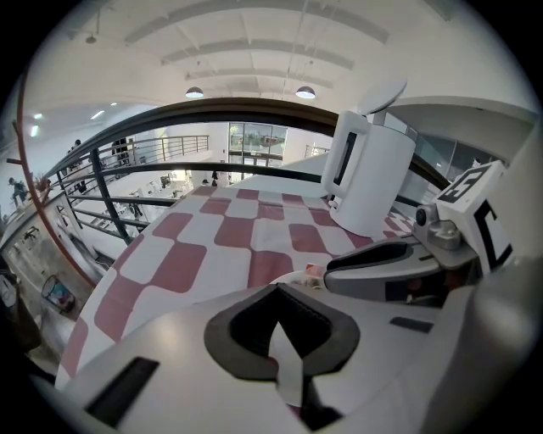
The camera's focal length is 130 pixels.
I'd like the distance from the camera to point (210, 153). Measure in centimetres. Roughly is fine. Write numbers in words.
=> Six hundred thirty centimetres
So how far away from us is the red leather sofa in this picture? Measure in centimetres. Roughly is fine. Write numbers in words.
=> Not in frame
How far back from the lens is the kettle? Measure in centimetres. Roughly is fine. Write numbers in words.
=> Twenty-two centimetres
